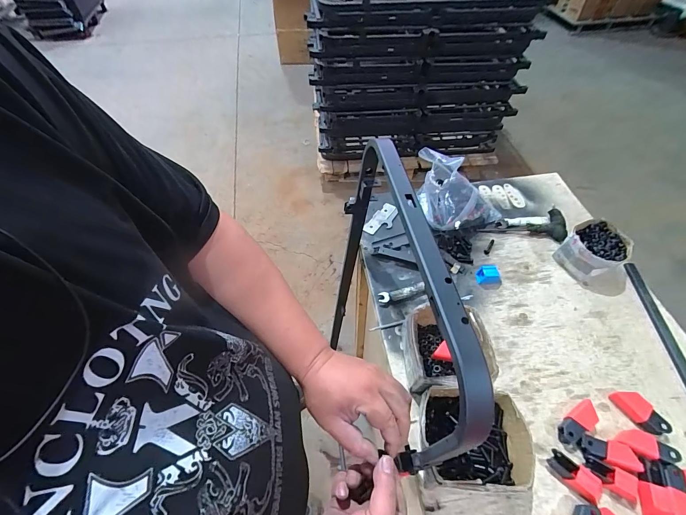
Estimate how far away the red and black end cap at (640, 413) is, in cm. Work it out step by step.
Edge pixels: (616, 391), (663, 434)
True size ≈ 11.4 cm
Size in the image = sqrt((663 - 616)^2 + (434 - 391)^2) = 64 px
Focal length ≈ 330 px
Depth = focal length * true size / size in the image = 330 * 11.4 / 64 = 58.8 cm
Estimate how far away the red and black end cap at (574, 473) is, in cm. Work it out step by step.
Edge pixels: (547, 459), (601, 497)
True size ≈ 10.8 cm
Size in the image = sqrt((601 - 547)^2 + (497 - 459)^2) = 66 px
Depth = focal length * true size / size in the image = 330 * 10.8 / 66 = 54.0 cm
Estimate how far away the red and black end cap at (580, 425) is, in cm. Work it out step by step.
Edge pixels: (558, 439), (595, 409)
True size ≈ 8.3 cm
Size in the image = sqrt((595 - 558)^2 + (439 - 409)^2) = 48 px
Depth = focal length * true size / size in the image = 330 * 8.3 / 48 = 57.1 cm
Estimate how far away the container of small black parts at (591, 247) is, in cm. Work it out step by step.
Edge pixels: (615, 227), (578, 270)
True size ≈ 13.3 cm
Size in the image = sqrt((615 - 578)^2 + (270 - 227)^2) = 57 px
Depth = focal length * true size / size in the image = 330 * 13.3 / 57 = 77.0 cm
